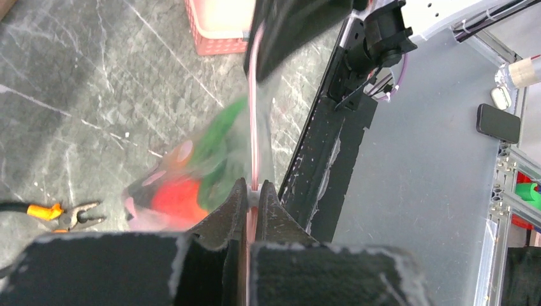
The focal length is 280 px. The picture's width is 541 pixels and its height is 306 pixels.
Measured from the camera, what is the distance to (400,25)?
16.41 inches

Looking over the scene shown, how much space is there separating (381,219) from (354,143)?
15.8 cm

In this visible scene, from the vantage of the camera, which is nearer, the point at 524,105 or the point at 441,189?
the point at 441,189

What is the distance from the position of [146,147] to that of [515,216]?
852 mm

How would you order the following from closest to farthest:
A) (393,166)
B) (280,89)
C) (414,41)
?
(414,41), (280,89), (393,166)

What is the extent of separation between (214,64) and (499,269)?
2.486ft

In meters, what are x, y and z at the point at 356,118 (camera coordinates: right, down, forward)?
(0.174, -0.073, 0.549)

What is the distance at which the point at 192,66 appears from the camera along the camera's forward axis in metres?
0.456

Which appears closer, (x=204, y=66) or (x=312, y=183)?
(x=204, y=66)

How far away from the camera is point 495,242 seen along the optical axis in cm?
63.4

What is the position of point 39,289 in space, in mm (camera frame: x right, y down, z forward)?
(-25, 15, 30)

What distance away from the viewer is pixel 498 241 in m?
0.633

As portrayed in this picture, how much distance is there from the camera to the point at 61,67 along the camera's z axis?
1.280 ft

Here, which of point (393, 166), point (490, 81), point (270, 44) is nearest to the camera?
point (270, 44)

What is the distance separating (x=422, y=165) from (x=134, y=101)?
0.574 metres

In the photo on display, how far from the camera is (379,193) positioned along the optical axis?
1.783 ft

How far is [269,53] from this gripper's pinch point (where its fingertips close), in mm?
74

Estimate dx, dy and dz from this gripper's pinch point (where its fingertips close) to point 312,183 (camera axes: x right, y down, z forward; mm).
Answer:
(82, 34, 347)

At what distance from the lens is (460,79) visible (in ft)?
2.222

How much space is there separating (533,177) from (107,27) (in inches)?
39.59

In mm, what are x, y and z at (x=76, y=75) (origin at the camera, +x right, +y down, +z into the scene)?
(-281, -115, 395)

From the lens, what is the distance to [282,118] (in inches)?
19.61

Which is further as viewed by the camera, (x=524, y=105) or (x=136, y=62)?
(x=524, y=105)

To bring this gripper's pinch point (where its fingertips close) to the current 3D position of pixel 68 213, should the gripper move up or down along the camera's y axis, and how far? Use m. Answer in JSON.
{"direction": "down", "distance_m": 0.060}

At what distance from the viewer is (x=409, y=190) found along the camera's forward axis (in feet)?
1.873

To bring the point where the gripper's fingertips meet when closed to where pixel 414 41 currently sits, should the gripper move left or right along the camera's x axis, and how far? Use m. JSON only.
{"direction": "right", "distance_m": 0.231}

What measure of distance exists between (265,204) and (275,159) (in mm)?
377
